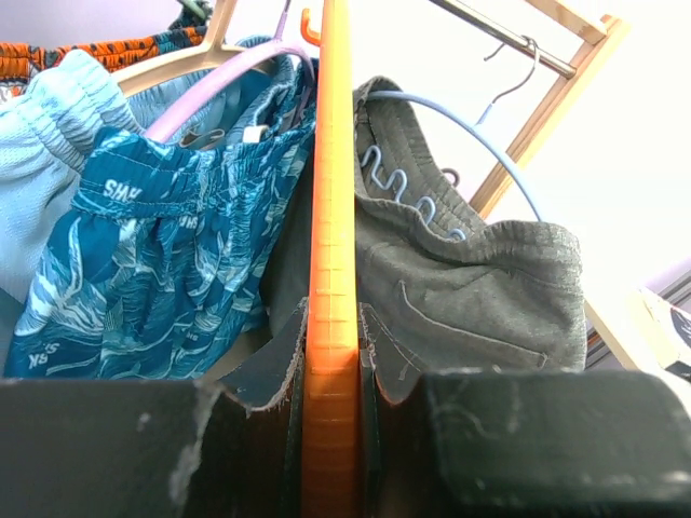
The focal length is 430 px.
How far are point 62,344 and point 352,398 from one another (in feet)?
0.629

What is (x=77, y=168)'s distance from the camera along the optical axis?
0.196 m

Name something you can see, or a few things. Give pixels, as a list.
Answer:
- hanger (333, 216)

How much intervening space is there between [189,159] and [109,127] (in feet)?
0.193

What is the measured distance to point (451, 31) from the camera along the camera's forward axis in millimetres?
485

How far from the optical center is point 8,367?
20.0 centimetres

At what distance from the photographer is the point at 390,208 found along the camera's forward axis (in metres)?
0.396

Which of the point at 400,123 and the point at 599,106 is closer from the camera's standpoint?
the point at 400,123

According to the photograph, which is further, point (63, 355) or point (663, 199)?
point (663, 199)

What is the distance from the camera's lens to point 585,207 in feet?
2.238

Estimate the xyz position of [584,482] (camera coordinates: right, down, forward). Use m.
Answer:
(0.017, 0.016, 0.030)

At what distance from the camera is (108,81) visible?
0.202 m

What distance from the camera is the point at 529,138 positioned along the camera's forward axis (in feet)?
1.268

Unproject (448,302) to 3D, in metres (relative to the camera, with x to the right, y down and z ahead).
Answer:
(0.086, 0.035, 0.359)

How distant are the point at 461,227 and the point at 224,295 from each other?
0.236 meters

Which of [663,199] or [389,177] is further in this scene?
[663,199]

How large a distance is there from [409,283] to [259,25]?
327 millimetres

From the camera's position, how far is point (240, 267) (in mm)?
391
